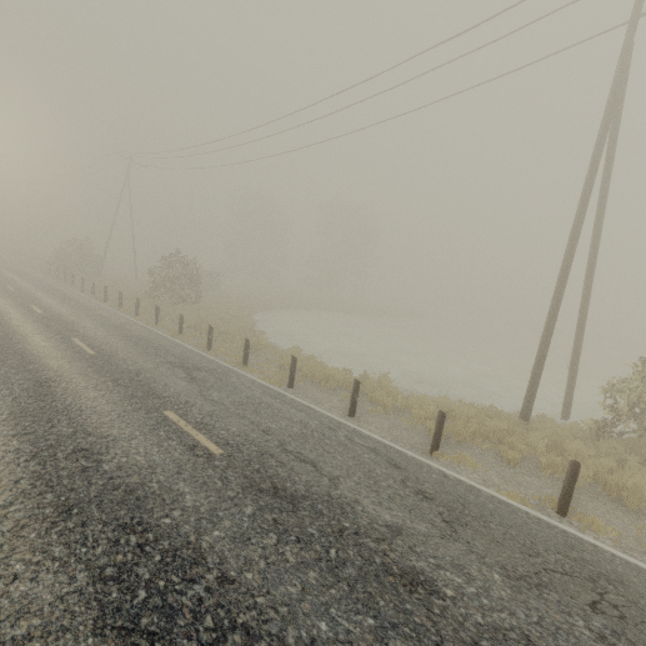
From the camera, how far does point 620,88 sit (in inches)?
431

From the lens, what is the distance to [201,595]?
3.85 metres

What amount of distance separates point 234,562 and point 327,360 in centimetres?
1437

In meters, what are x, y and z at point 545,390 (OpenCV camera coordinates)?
(11.05, 3.42, 19.61)

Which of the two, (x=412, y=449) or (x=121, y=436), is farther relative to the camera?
(x=412, y=449)

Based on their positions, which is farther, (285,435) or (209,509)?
(285,435)

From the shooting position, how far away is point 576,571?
5.07 m

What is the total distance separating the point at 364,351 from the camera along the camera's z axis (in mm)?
22899

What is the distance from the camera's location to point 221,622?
357cm

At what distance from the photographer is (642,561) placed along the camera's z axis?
229 inches

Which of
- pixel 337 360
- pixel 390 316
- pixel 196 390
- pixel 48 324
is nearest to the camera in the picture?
pixel 196 390

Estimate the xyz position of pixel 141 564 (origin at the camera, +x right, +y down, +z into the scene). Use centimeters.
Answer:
(-197, 264, 416)

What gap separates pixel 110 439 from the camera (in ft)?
22.5

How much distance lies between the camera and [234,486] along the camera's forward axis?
5.87m

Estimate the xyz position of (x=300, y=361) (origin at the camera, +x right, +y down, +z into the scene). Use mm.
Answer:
(-873, 1572, 15551)

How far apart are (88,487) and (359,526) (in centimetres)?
381

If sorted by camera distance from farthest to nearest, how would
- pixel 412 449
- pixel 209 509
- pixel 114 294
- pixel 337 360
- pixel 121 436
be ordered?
pixel 114 294 → pixel 337 360 → pixel 412 449 → pixel 121 436 → pixel 209 509

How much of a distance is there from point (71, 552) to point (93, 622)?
105 centimetres

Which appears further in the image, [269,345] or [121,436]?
[269,345]

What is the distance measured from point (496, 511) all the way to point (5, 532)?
6825mm
